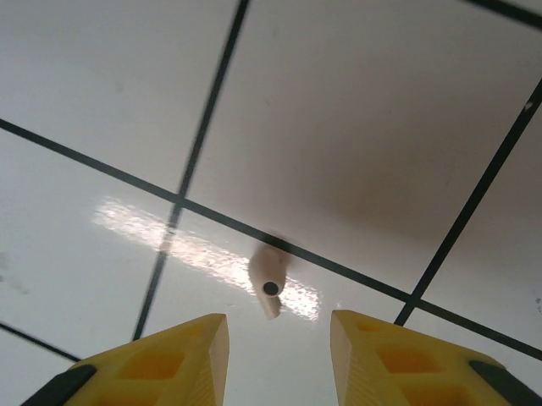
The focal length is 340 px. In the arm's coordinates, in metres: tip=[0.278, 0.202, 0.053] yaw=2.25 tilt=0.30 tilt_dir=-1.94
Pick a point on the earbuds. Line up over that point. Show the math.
Earbuds: at (269, 283)
Where the gripper would land: (290, 278)
Gap right in the picture ≈ -0.007 m
Gap up in the picture ≈ 0.001 m
Picture right, in the arm's axes = (cos(yaw), sin(yaw)) = (cos(2.25), sin(2.25)) = (-0.628, 0.778)
Picture up, in the arm's axes = (-sin(yaw), cos(yaw)) = (-0.778, -0.628)
Move = gap right · picture right + gap up · picture up = -0.007 · (-0.628, 0.778) + 0.001 · (-0.778, -0.628) = (0.004, -0.006) m
Target = tip + move = (0.278, 0.202) + (0.004, -0.006) = (0.282, 0.196) m
Distance to move = √(0.004² + (-0.006)²) = 0.007 m
Lined up already (within 0.02 m)? 0.007 < 0.02, so yes
